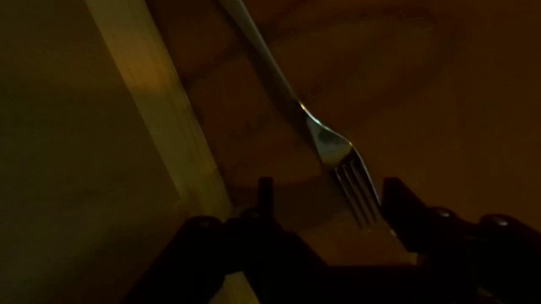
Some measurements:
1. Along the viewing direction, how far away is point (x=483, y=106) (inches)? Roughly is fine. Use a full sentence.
In this image, the depth of point (x=483, y=106) is roughly 6 inches.
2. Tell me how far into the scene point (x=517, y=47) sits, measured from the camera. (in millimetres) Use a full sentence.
Point (x=517, y=47) appears at a camera distance of 143 millimetres.
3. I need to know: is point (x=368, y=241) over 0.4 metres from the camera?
No
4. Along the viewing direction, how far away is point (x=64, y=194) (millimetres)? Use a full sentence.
The z-distance from the camera to point (x=64, y=194) is 126 millimetres.
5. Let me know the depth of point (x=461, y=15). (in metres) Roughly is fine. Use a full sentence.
Relative to the camera, point (x=461, y=15) sits at a depth of 0.14 metres.
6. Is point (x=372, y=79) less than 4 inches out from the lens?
No
